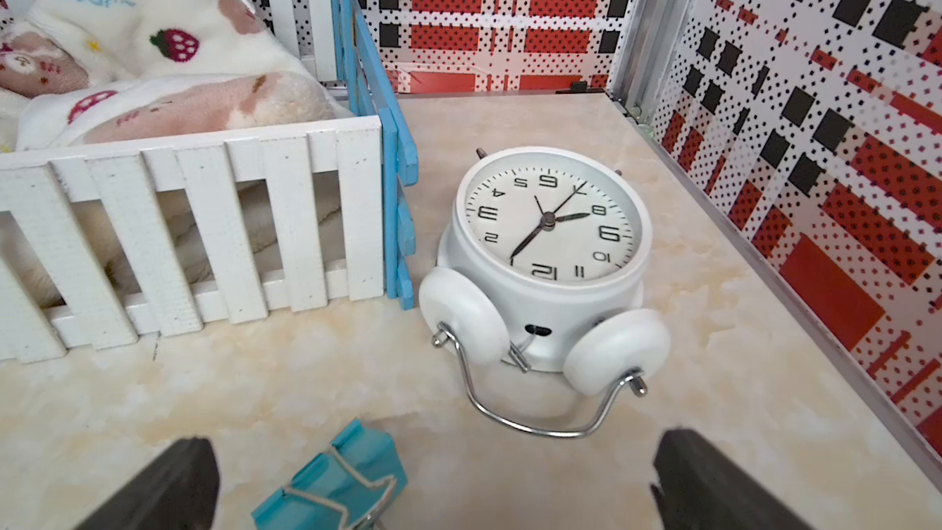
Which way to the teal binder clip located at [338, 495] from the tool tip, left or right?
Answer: left
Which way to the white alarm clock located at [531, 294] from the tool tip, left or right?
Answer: right
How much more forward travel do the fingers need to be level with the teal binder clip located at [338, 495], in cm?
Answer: 4.6 centimeters
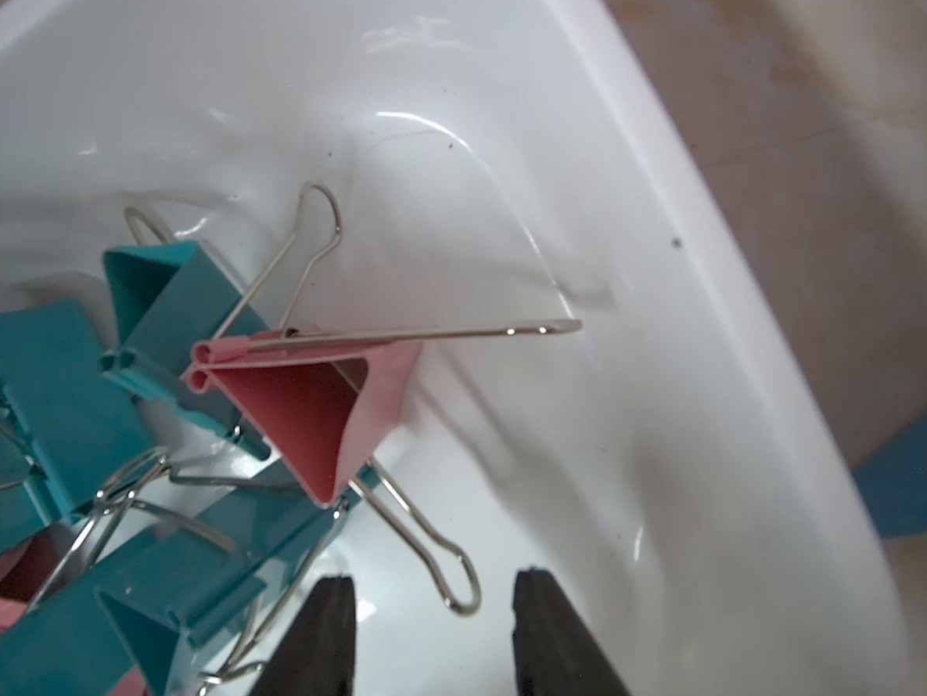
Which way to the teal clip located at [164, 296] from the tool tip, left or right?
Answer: left
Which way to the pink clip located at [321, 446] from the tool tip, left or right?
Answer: left
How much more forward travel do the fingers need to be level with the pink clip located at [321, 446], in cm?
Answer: 1.2 centimeters
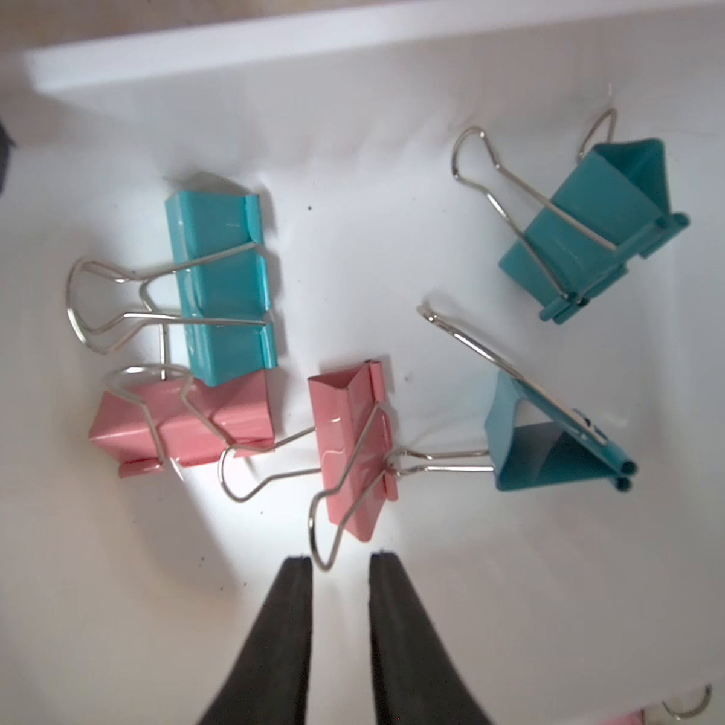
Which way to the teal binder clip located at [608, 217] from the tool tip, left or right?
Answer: right
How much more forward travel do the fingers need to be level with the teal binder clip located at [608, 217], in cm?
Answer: 4.9 centimeters
